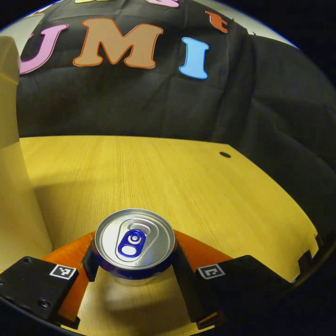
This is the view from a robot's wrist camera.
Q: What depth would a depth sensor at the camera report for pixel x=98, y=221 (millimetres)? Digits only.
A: 202
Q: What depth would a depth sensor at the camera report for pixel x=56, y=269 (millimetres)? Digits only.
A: 48
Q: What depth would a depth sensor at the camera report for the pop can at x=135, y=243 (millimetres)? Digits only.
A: 95
